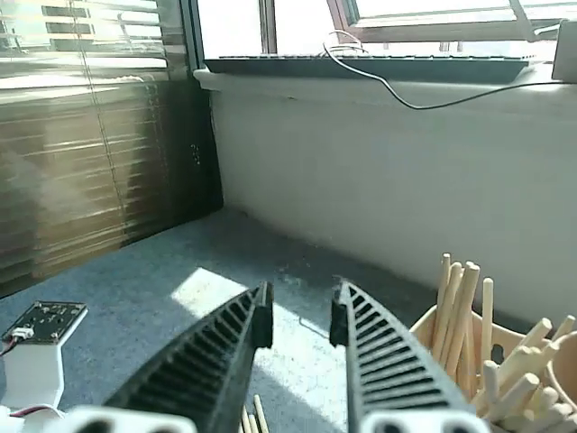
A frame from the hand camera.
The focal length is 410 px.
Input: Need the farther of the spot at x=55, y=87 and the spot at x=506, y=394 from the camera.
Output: The spot at x=55, y=87.
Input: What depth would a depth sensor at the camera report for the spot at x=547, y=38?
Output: Roughly 607mm.
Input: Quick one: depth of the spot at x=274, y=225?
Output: Roughly 734mm.
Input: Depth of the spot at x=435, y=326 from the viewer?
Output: Roughly 258mm.
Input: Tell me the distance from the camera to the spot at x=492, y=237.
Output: Roughly 460mm.
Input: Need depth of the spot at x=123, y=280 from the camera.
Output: Roughly 604mm.
